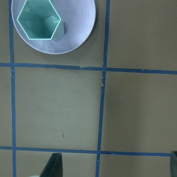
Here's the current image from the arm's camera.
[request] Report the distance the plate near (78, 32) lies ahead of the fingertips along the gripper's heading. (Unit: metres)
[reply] about 0.312m
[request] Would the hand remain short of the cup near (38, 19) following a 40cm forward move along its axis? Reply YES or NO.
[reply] NO
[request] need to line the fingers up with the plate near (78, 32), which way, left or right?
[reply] left
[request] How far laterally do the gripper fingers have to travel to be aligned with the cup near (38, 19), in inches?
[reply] left: 6.4in
